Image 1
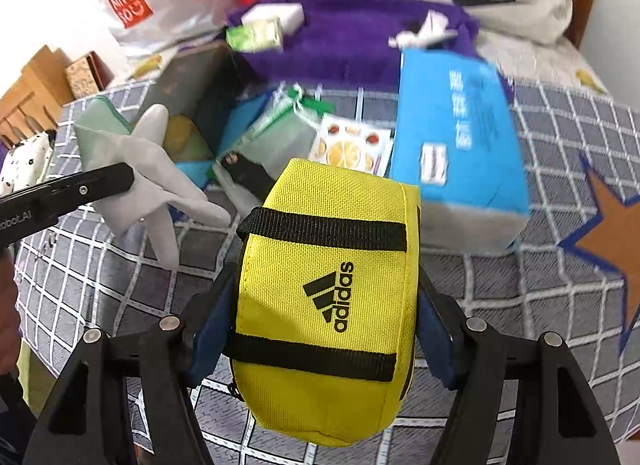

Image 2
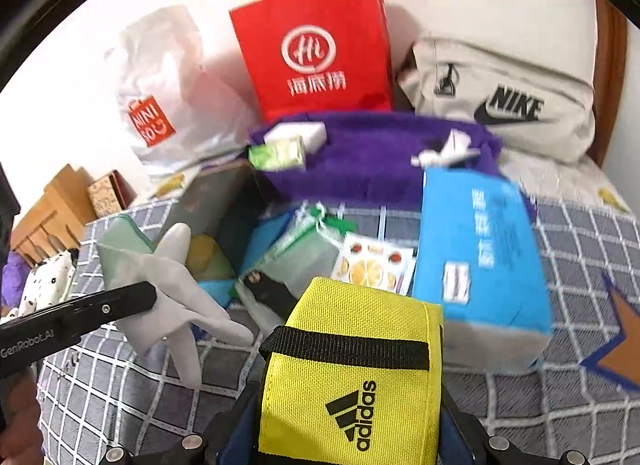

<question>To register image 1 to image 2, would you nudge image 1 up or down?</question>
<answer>down</answer>
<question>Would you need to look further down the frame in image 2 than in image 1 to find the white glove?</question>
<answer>yes</answer>
